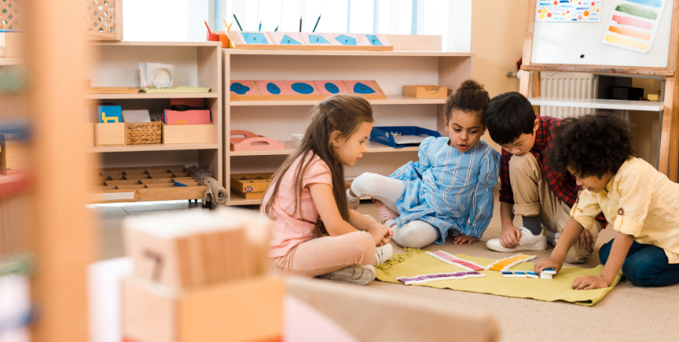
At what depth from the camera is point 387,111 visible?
3162 millimetres

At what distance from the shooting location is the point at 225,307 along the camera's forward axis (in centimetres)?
37

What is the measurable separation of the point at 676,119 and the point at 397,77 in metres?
1.40

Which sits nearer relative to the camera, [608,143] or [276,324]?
[276,324]

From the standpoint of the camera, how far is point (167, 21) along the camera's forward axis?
280 cm

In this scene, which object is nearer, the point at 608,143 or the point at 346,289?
the point at 346,289

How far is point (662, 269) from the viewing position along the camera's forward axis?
160cm

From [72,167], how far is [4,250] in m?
1.18

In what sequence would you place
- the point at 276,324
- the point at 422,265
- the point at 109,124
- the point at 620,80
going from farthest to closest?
the point at 620,80, the point at 109,124, the point at 422,265, the point at 276,324

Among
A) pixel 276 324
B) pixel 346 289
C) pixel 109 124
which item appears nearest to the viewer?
pixel 276 324

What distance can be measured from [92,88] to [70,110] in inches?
87.0

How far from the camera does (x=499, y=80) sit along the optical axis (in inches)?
122

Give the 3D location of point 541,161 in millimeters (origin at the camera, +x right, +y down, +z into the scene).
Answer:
(721, -32, 2029)

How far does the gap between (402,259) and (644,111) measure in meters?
1.92

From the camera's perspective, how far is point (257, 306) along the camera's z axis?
0.39 m

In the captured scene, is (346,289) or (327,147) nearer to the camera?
(346,289)

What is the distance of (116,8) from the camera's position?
7.64 feet

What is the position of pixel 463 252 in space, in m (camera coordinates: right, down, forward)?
(0.44, 0.29, 2.00)

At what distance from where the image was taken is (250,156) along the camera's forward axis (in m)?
2.95

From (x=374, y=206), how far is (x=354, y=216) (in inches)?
39.2

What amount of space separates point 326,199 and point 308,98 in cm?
126

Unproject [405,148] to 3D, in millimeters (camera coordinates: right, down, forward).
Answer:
(327, -110, 2820)

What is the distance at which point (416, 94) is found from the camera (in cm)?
298
